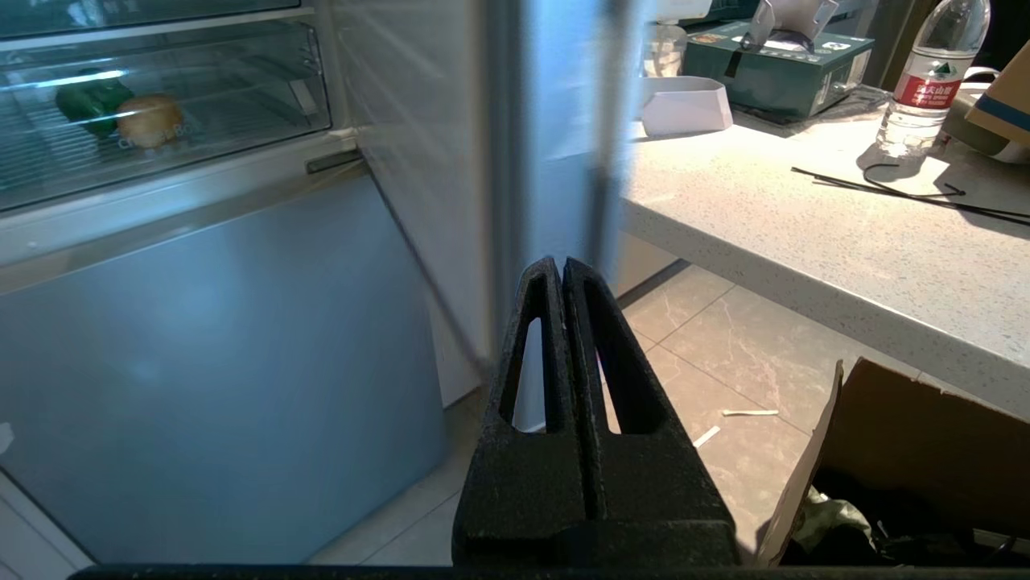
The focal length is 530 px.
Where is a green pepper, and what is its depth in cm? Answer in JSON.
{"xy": [91, 99], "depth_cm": 61.3}
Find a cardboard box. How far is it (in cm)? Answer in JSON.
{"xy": [784, 81], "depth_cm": 75.3}
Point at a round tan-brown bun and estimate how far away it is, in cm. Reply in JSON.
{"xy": [148, 126], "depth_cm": 67.0}
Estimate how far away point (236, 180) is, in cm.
72.4
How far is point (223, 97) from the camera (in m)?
0.700
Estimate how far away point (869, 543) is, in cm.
98.4
